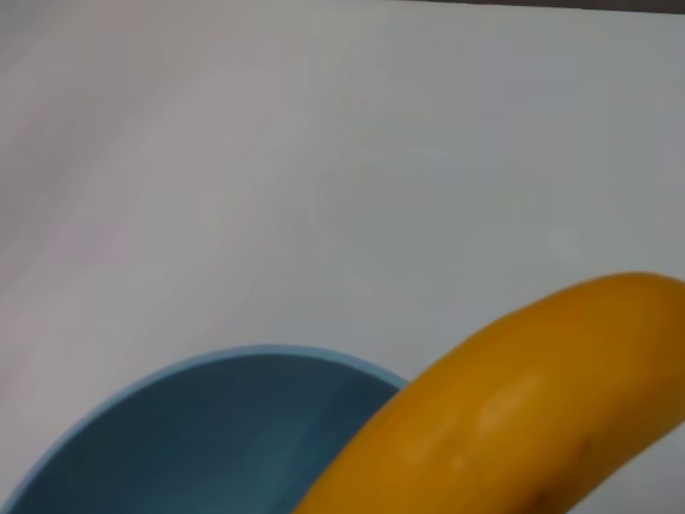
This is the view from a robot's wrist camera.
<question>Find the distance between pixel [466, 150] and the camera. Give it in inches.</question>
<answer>Looks like 14.5 inches.</answer>
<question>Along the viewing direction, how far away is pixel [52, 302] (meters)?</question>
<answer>Estimated at 0.368 meters.</answer>
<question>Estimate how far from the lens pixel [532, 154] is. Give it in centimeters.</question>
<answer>About 35.9 centimeters from the camera.</answer>
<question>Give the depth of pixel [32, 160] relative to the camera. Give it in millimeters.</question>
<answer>Close to 437 millimeters.</answer>
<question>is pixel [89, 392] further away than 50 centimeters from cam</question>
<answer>No.</answer>
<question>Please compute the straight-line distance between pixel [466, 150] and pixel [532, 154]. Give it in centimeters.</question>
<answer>The distance is about 3.3 centimeters.</answer>
